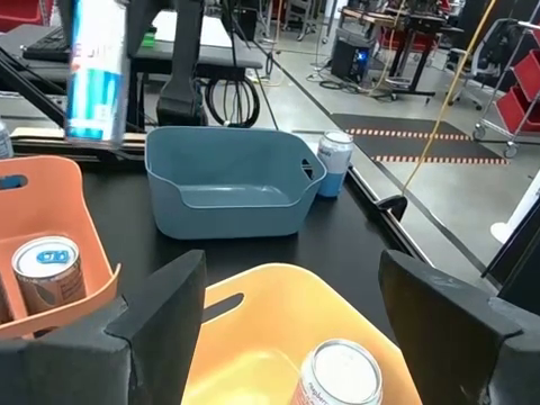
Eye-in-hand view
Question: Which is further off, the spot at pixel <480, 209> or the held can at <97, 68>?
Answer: spot at pixel <480, 209>

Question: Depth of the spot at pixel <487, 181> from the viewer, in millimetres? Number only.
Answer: 3011

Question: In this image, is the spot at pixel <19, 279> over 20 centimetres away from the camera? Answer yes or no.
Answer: Yes

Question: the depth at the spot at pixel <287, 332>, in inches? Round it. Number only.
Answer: 16

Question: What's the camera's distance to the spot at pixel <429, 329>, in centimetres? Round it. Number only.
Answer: 8

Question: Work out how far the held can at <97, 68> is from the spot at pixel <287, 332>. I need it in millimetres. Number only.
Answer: 328

